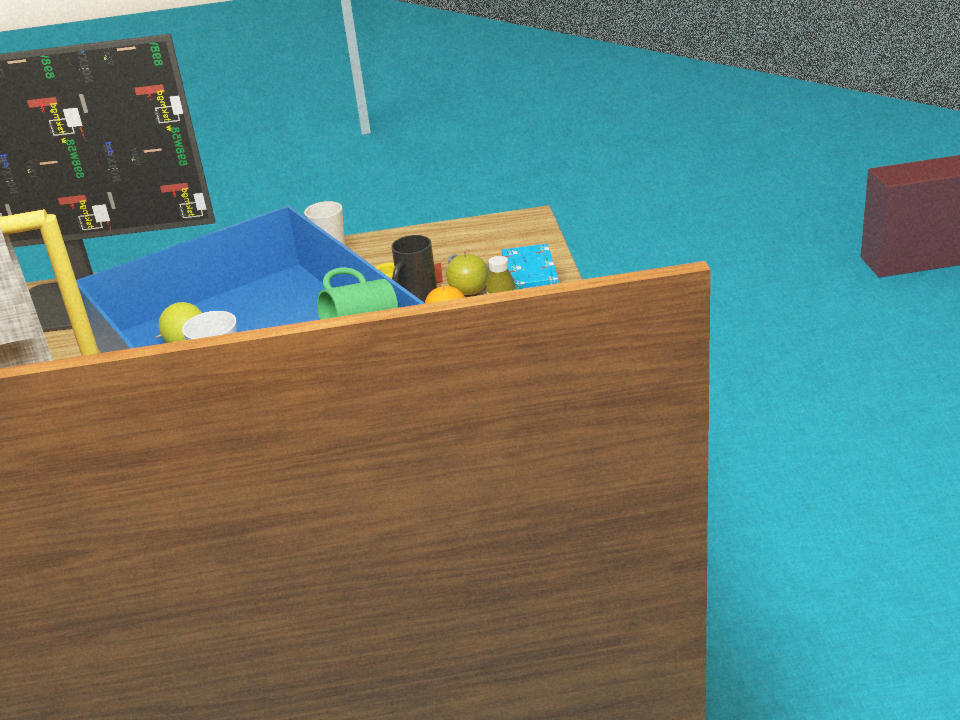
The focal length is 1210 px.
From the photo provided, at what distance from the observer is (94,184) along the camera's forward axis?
6.727ft

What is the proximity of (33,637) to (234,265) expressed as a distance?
2.880 feet

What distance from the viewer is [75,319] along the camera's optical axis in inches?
61.90

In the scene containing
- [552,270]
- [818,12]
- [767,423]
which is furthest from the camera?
[818,12]

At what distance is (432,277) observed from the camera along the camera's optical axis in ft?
6.710

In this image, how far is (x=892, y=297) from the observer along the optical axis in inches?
122.30

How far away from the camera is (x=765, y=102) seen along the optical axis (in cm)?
426.4

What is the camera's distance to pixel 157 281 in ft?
6.817

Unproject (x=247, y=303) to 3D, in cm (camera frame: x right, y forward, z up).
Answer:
(-40.9, 211.9, 9.9)

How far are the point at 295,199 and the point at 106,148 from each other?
1.946 metres

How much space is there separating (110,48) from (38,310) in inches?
20.04

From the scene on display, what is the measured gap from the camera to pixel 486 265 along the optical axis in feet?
6.788

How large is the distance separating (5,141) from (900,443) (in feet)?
6.177

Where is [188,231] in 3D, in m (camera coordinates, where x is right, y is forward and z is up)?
(-0.926, 3.830, 0.408)

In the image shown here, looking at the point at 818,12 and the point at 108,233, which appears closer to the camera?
the point at 108,233

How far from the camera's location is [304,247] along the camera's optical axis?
2.166 metres

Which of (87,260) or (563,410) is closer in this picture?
(563,410)
